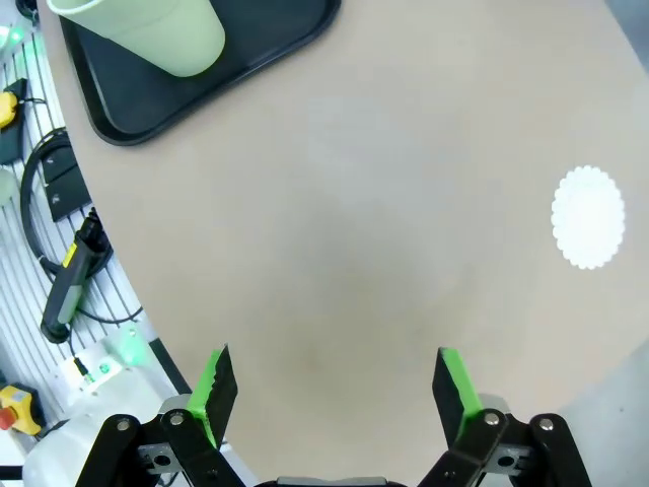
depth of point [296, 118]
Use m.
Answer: about 0.290 m
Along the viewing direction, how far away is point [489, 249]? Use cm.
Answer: about 29.6 cm
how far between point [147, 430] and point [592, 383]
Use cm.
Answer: about 41.7 cm
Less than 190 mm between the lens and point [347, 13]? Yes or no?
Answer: no
